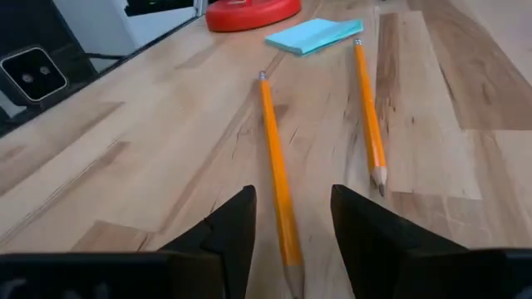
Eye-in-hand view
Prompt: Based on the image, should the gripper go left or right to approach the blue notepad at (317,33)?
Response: right

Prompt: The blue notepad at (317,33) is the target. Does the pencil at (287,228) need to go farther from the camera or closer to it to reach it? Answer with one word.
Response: farther

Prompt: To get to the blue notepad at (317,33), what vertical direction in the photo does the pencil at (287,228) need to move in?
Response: up

